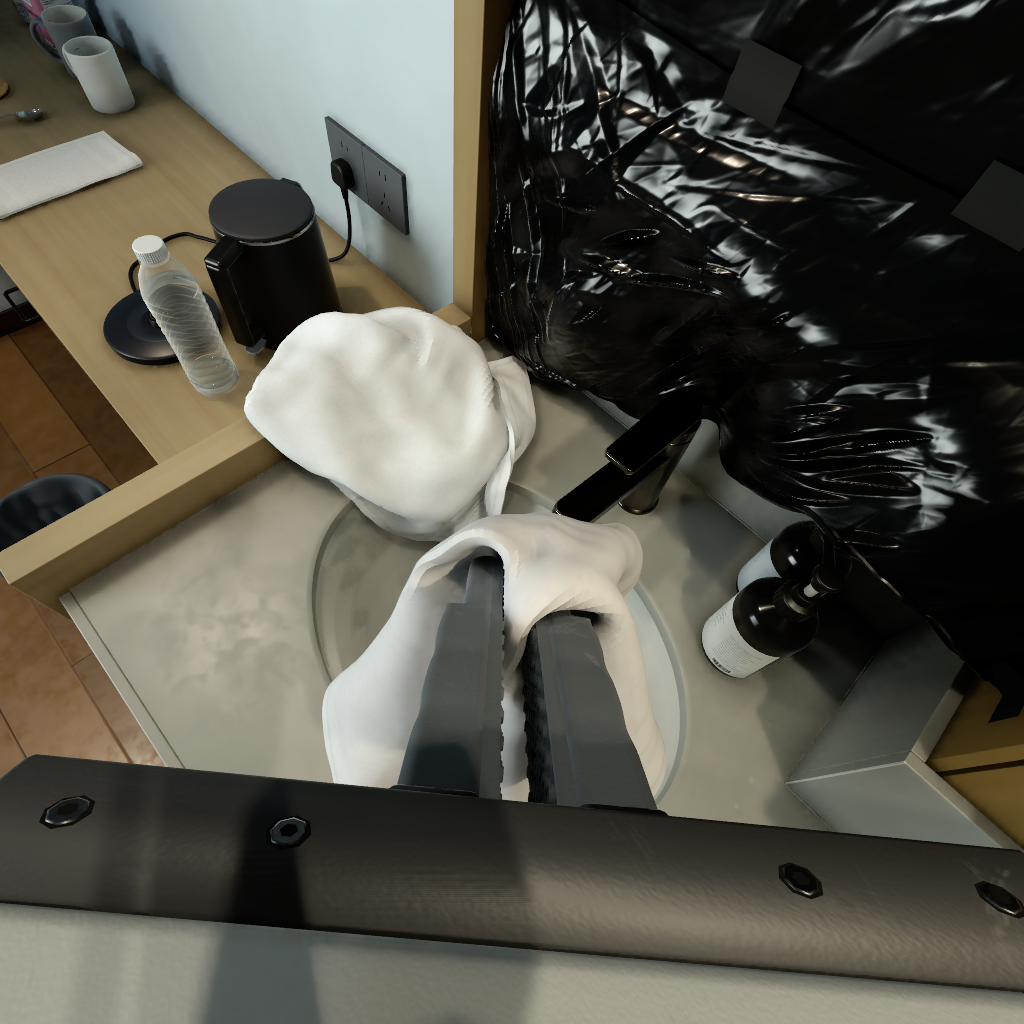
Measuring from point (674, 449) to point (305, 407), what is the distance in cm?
38.5

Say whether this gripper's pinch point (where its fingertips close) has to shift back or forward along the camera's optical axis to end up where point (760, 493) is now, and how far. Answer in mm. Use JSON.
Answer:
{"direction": "forward", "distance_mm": 266}

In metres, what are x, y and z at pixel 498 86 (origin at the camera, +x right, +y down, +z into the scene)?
(-0.012, -0.381, 0.517)

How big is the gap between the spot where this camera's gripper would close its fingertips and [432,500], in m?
0.46

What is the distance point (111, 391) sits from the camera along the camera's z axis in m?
0.79

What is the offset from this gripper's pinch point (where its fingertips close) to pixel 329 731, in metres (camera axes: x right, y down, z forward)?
(-0.112, 0.106, 0.147)

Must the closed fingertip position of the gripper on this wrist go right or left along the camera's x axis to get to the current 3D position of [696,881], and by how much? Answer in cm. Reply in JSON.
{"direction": "right", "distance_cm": 2.1}

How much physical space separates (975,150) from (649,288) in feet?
0.75

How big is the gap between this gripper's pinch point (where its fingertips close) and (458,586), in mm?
21

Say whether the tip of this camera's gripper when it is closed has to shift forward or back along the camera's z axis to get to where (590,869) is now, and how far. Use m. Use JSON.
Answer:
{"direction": "back", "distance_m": 0.142}

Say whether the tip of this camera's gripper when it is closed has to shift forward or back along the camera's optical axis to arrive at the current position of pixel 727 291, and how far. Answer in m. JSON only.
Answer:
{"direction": "forward", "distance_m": 0.238}

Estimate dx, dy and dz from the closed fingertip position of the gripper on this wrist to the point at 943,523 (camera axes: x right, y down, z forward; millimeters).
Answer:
(286, -21, 177)

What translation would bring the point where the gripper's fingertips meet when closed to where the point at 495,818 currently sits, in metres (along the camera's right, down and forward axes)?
(-0.002, 0.009, -0.136)

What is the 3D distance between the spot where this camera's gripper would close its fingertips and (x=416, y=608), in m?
0.04

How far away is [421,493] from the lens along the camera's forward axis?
653mm

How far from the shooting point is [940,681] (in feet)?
1.49

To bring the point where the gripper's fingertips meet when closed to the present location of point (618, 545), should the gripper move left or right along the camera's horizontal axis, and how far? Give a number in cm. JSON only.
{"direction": "right", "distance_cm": 3.6}

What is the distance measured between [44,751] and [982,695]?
5.282 feet

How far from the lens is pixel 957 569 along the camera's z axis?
38.1 cm

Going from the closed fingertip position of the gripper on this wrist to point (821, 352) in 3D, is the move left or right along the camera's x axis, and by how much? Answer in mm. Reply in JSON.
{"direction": "right", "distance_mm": 220}
